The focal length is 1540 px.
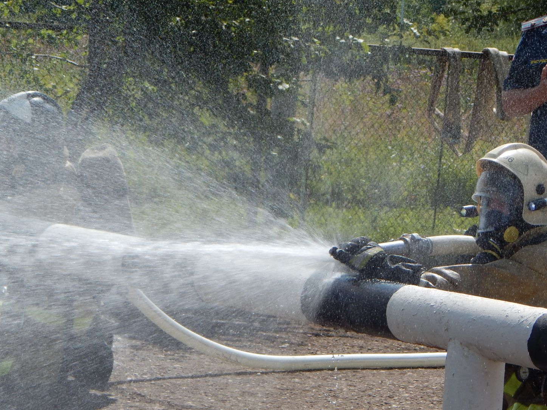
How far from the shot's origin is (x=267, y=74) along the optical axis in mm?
10957

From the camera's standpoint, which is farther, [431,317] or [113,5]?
[113,5]

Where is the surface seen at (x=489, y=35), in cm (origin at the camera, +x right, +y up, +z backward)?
(356, 280, -2544)

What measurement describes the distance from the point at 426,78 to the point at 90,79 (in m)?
4.88

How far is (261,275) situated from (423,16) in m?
25.1

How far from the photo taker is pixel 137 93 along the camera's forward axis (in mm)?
10623

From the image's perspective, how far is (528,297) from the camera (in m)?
4.62

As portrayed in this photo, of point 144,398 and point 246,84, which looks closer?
point 144,398

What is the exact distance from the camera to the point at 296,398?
750 cm

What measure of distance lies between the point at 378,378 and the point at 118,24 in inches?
136

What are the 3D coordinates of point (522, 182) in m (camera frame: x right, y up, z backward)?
(0.80, 0.07, -4.97)

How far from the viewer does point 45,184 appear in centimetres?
839

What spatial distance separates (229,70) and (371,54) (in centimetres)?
162

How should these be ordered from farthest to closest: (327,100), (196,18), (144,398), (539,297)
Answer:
(327,100)
(196,18)
(144,398)
(539,297)

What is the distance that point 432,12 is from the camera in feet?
104

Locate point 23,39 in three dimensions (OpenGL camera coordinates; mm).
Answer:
(-2118, 1399, -13014)

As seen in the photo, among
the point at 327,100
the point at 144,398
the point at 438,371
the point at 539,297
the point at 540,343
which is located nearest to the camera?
the point at 540,343

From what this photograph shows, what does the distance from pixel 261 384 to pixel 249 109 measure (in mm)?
3403

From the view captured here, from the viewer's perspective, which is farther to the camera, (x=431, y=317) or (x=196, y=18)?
(x=196, y=18)

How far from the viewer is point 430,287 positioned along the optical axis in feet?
14.5

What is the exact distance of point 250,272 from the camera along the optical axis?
5673 mm

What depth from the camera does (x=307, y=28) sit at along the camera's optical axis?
36.3 feet

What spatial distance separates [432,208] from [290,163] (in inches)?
215
